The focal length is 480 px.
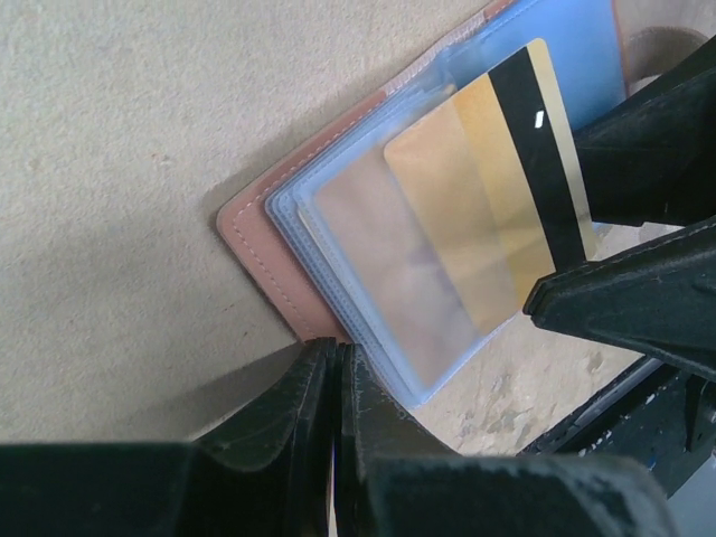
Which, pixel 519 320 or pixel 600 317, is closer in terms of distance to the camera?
pixel 600 317

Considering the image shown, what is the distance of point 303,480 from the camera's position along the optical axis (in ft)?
0.254

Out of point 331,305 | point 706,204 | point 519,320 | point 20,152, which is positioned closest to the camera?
point 20,152

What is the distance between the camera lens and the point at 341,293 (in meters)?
0.138

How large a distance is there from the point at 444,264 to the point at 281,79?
0.072 meters

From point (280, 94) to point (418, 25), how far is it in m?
0.047

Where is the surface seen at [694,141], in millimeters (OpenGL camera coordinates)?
(106, 40, -150)

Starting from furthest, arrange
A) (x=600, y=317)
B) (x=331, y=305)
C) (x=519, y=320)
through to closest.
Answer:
(x=519, y=320) > (x=331, y=305) > (x=600, y=317)

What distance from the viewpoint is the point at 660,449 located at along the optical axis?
1.094 feet

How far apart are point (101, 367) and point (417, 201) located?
0.308ft

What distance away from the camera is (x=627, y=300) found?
0.377 feet

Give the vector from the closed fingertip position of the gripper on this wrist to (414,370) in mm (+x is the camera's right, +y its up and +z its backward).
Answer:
(25, -9, -12)

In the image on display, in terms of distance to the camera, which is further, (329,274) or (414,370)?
(414,370)

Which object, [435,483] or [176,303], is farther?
[176,303]

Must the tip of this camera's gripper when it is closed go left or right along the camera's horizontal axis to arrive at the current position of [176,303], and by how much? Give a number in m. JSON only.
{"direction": "left", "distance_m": 0.040}

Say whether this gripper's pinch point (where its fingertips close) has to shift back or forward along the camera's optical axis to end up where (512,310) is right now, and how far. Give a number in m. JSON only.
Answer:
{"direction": "forward", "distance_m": 0.024}

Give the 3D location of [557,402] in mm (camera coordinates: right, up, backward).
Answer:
(103, -69, -245)

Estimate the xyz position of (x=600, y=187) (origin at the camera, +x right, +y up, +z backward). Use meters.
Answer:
(0.083, 0.028, -0.163)

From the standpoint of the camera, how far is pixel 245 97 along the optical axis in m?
0.118

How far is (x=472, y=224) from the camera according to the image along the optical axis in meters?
0.149

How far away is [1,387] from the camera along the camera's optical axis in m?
0.108

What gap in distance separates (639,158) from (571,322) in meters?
0.071

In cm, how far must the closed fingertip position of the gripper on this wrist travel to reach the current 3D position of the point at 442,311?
3.7

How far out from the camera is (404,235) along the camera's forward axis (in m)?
0.140

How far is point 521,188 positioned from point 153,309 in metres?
0.113

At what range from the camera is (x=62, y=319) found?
0.364 feet
